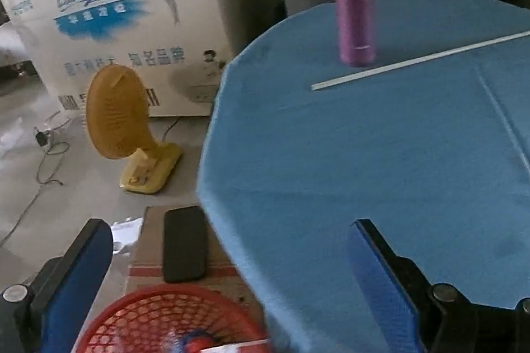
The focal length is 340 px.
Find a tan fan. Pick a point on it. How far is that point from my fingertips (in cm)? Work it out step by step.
Where the fingertips would meet: pixel (227, 221), depth ≈ 13.1 cm
Tan fan: pixel (117, 117), depth ≈ 112.7 cm
Forward = object depth − fingertip depth = 112.7 − 13.1 = 99.6 cm
Right of the fingertips ≈ -37.6 cm
Down from the fingertips ≈ -8.4 cm
Total distance = √(forward² + right² + down²) = √(99.6² + (-37.6)² + (-8.4)²) = 106.8 cm
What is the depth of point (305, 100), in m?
0.492
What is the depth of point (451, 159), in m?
0.348
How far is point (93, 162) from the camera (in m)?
1.464
